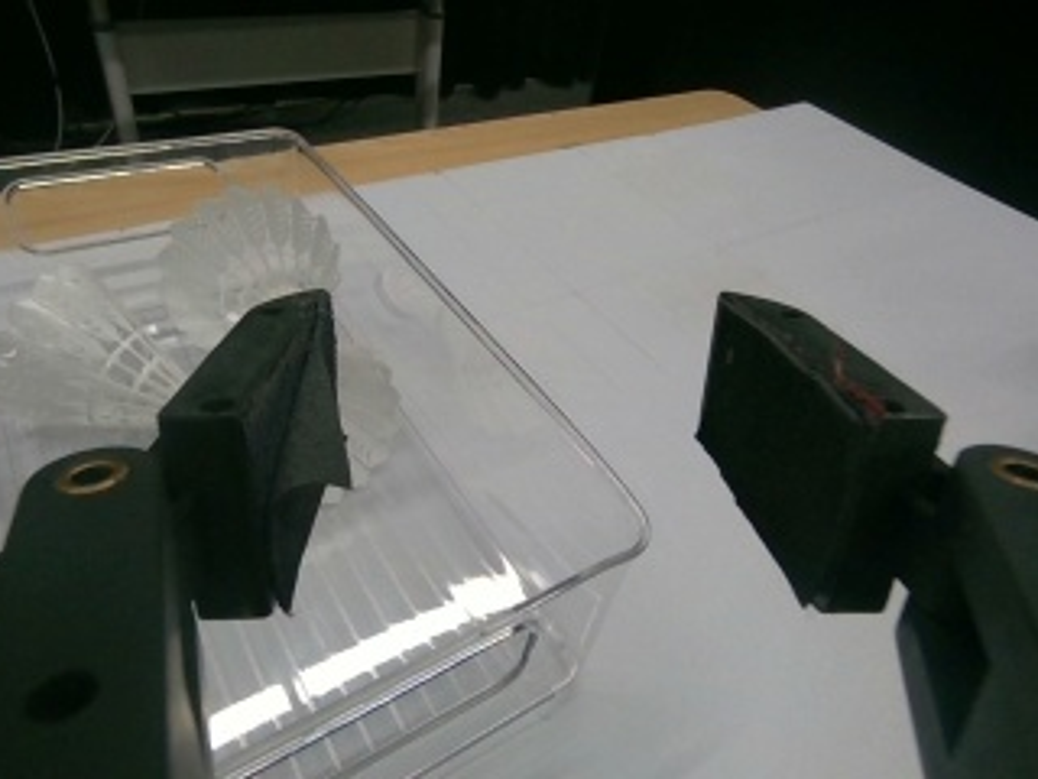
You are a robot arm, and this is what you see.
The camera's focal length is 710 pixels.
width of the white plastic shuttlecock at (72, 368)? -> Something like 5.4 centimeters.
